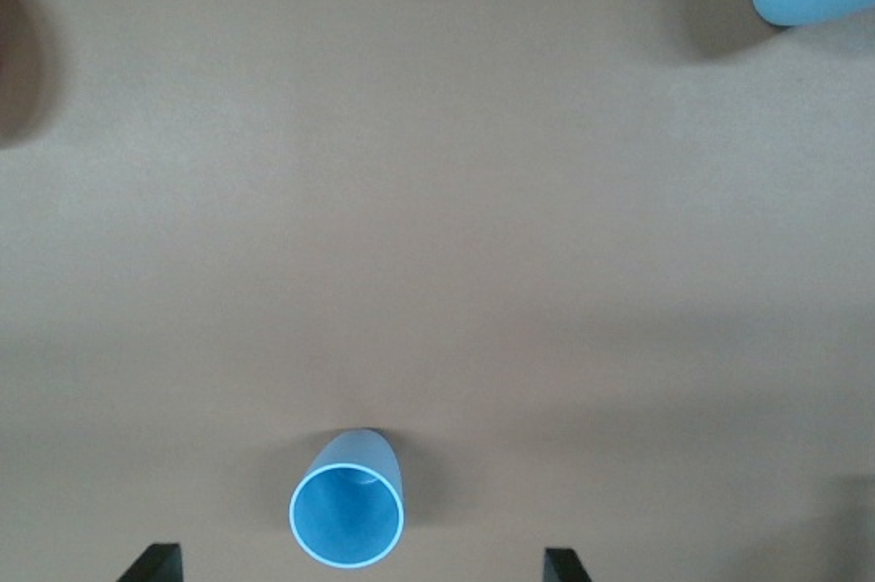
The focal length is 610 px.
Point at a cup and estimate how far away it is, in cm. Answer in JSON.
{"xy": [347, 506], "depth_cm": 48.9}
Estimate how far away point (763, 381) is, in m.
0.50
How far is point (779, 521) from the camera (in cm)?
52.7
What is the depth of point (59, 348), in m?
0.51
